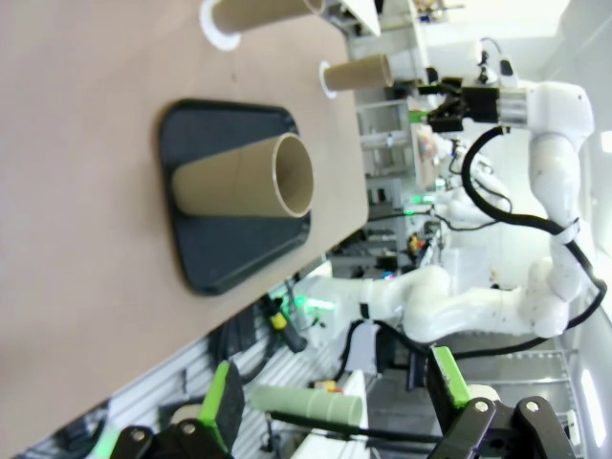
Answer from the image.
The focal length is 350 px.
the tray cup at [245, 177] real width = 7.4cm
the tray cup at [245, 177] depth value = 33.3cm
